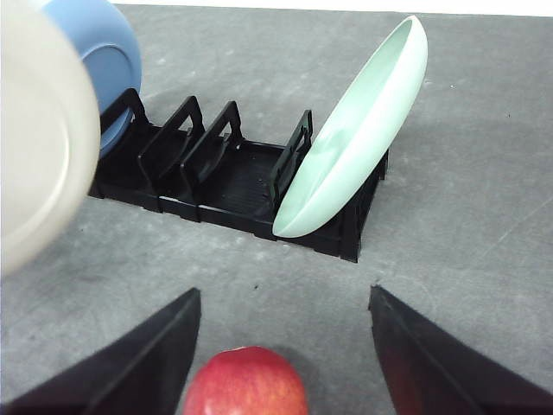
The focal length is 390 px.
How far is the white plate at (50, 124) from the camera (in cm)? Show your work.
True span ≈ 14.6 cm
Edge pixels: (50, 22), (50, 240)
Span in pixels = 240 - 22 = 218 px
Depth = focal length × true span / span in pixels = 390 × 14.6 / 218 = 26.1 cm
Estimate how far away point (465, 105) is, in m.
0.47
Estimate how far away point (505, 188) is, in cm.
38.3
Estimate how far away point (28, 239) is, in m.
0.26
